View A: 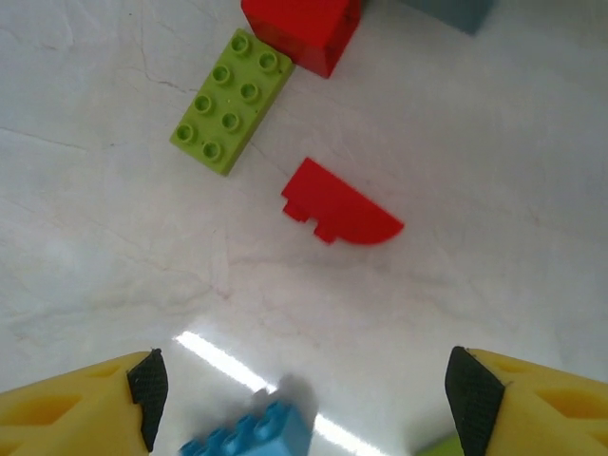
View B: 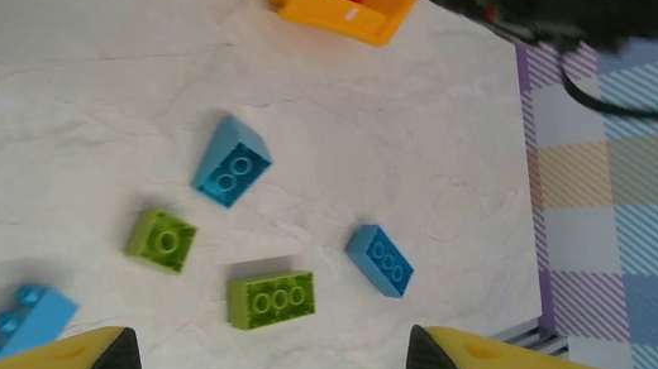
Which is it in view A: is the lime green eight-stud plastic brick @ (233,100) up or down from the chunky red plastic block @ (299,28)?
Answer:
Down
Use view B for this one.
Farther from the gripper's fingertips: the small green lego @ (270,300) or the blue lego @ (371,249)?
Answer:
The blue lego
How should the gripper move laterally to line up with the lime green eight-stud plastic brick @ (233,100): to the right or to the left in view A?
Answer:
Left
